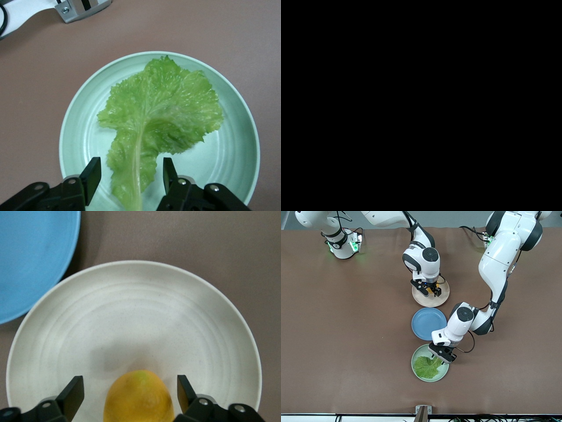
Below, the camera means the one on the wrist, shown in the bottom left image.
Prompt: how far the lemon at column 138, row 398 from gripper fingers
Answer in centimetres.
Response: 3.8 centimetres.

